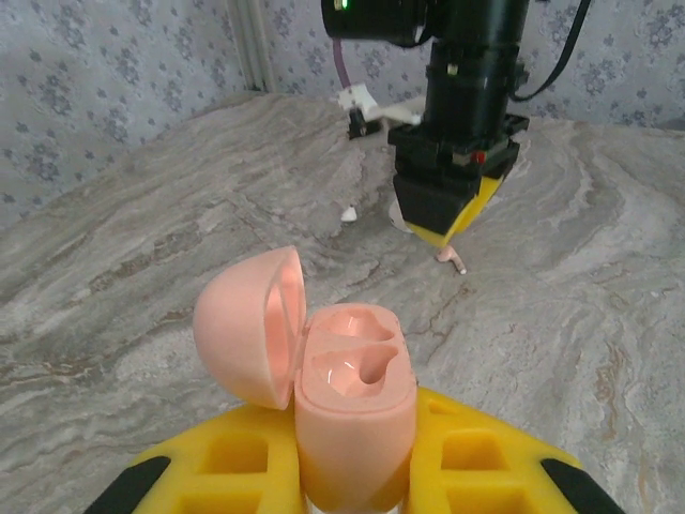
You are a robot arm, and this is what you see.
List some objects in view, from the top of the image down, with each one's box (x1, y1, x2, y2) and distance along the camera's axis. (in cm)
1. small white plastic piece: [335, 84, 426, 125], 31.6 cm
2. small white plastic piece: [340, 206, 357, 223], 42.4 cm

